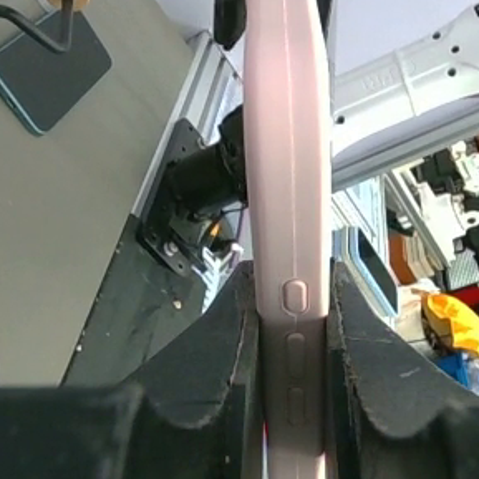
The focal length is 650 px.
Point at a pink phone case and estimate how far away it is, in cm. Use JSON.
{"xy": [287, 75], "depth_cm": 9.0}
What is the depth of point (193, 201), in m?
0.634
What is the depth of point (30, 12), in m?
0.560
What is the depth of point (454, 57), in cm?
53.6
